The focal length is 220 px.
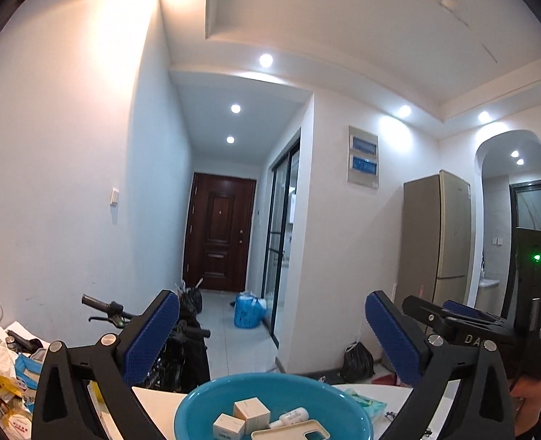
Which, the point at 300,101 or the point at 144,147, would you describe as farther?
the point at 300,101

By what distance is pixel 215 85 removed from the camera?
1643mm

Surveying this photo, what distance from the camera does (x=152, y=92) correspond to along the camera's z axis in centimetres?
124.5

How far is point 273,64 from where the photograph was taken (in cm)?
142.5

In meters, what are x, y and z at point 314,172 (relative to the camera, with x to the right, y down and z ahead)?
(0.315, -0.342, 1.576)

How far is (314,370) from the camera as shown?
1500 millimetres

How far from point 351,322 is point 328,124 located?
5.203ft

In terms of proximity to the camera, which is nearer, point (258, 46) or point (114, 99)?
point (114, 99)

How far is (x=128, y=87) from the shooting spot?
884 millimetres

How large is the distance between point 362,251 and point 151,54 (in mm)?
2064

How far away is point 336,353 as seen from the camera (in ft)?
5.053

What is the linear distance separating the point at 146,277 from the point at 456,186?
107.41 inches

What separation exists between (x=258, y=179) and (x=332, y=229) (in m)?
2.706

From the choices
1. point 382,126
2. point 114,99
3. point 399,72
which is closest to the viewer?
point 114,99

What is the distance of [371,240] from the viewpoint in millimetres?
1642

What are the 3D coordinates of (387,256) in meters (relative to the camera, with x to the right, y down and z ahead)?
(0.975, 0.297, 1.670)

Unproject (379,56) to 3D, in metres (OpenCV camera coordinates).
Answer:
(0.853, -1.300, 1.255)

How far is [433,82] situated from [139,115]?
2363 mm

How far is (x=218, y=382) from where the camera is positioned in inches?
14.48

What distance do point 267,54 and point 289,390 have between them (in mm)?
1847

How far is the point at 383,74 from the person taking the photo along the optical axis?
1.446 meters

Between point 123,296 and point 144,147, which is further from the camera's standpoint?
point 144,147

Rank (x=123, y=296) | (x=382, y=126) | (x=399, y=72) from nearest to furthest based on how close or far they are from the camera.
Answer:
(x=123, y=296) < (x=399, y=72) < (x=382, y=126)
